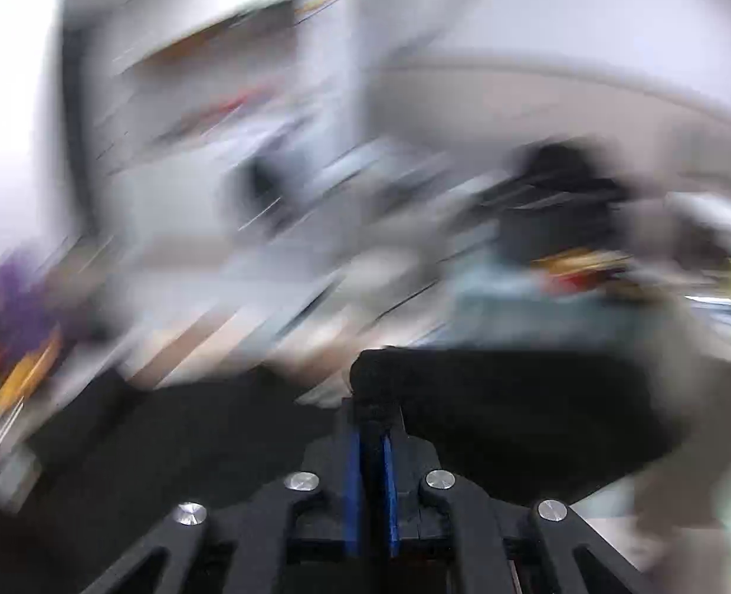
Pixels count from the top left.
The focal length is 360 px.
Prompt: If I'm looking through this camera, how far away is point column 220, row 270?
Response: 7.9 feet.

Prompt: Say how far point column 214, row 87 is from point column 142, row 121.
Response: I get 2.8 feet.

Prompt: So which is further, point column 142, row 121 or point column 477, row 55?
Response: Point column 142, row 121, I'd say.

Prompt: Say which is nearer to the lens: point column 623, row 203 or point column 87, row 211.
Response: That's point column 623, row 203.

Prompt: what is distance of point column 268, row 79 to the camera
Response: Close to 8.0 feet.

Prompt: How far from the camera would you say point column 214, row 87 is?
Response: I'd say 8.4 feet.

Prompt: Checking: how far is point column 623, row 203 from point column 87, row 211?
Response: Roughly 13.5 feet.

